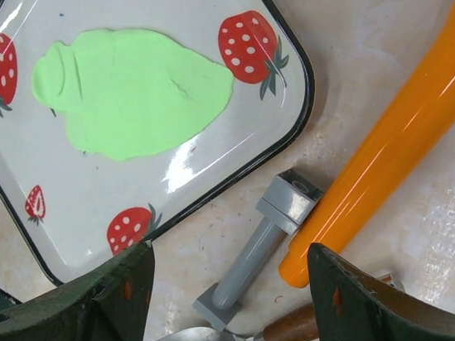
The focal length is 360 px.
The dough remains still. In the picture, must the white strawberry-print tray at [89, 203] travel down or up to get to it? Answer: Up
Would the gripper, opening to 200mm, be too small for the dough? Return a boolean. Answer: False
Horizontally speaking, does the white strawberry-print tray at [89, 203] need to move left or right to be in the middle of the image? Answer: Right
